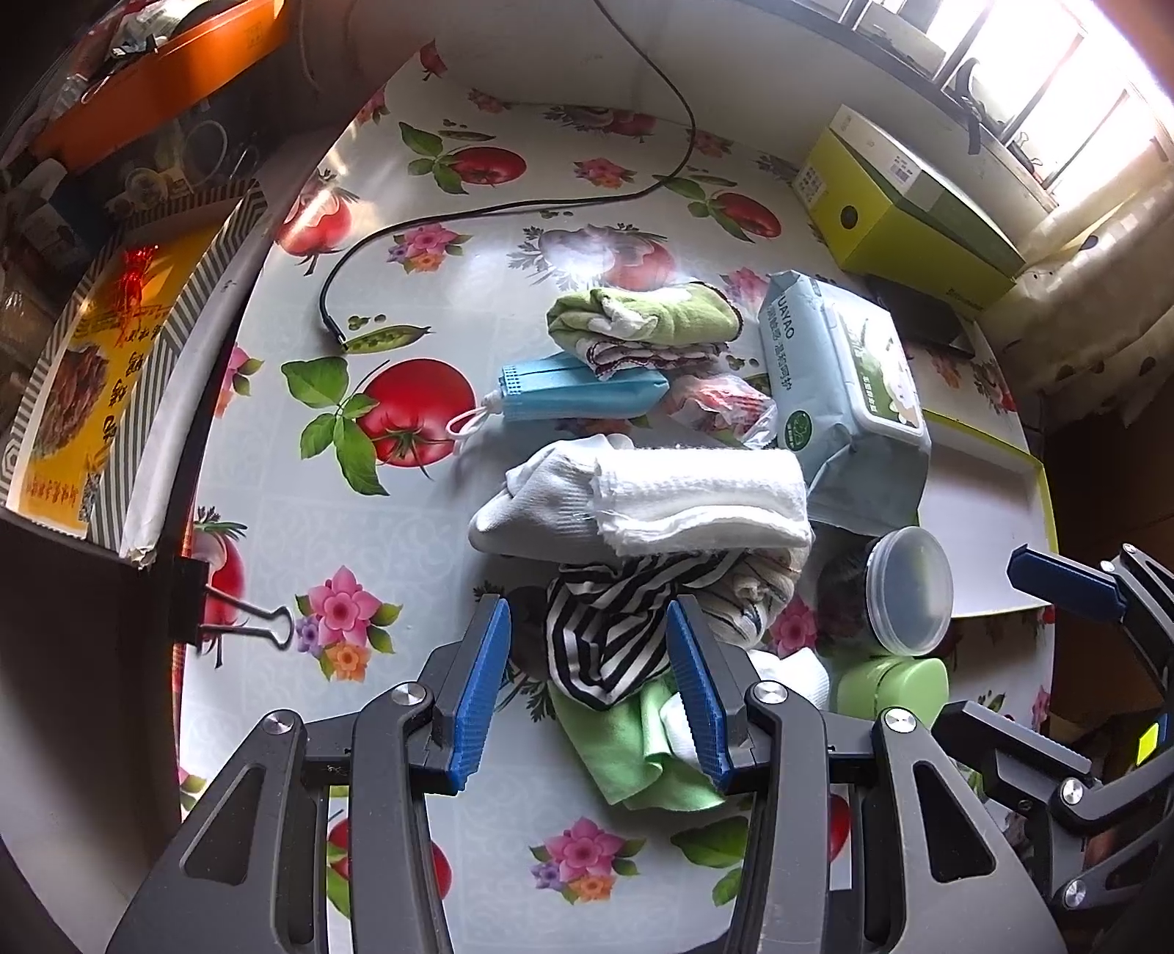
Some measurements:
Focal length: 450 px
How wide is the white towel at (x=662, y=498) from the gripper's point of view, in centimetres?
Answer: roughly 4.3 centimetres
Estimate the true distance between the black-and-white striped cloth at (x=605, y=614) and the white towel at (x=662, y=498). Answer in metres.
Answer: roughly 0.056 metres
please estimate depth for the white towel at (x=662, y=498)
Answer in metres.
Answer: roughly 0.179 metres
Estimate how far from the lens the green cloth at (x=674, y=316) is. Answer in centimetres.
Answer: roughly 21.6 centimetres
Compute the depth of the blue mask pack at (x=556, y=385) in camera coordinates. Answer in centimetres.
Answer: roughly 21.8 centimetres
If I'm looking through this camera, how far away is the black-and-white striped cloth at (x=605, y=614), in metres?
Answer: roughly 0.191 metres
